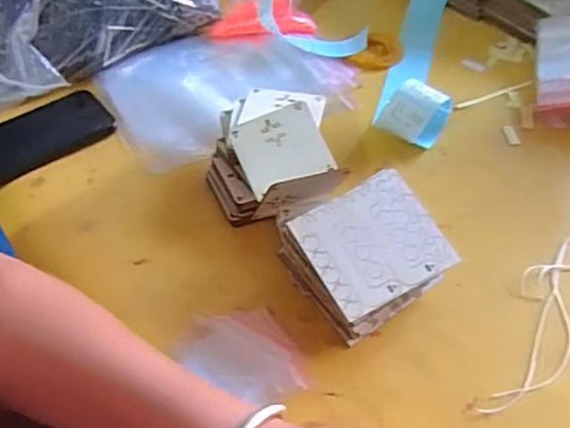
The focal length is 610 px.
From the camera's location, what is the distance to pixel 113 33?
671 mm

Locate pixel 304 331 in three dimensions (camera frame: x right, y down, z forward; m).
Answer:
(0.015, 0.095, 0.479)

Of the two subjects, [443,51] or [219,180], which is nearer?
[219,180]

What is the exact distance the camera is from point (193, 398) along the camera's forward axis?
31.8cm

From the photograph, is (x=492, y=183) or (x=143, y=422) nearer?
(x=143, y=422)

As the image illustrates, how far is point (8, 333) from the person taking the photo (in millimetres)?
341

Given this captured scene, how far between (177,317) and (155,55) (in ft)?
1.19

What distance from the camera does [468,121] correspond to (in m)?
0.66

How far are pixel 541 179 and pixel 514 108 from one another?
4.28 inches

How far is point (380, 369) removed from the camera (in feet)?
1.50

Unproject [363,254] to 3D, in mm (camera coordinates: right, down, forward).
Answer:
(58, 31, 458)

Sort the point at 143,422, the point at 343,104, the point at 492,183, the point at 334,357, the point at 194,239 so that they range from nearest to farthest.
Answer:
the point at 143,422 → the point at 334,357 → the point at 194,239 → the point at 492,183 → the point at 343,104

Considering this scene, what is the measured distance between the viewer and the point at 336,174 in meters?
0.51

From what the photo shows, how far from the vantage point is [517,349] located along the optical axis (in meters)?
0.47

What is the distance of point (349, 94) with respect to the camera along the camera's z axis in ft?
2.23

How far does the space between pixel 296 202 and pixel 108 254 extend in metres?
0.17

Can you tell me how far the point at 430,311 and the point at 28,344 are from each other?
1.011 feet

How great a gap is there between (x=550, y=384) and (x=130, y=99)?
1.647 feet

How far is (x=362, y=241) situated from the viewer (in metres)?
0.46

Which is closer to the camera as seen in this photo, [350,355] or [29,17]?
[350,355]

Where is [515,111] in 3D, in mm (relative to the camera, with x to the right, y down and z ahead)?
(241, -105, 674)

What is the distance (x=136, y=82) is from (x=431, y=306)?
0.42 metres

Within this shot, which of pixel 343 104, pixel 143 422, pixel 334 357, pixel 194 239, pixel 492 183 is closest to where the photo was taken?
pixel 143 422
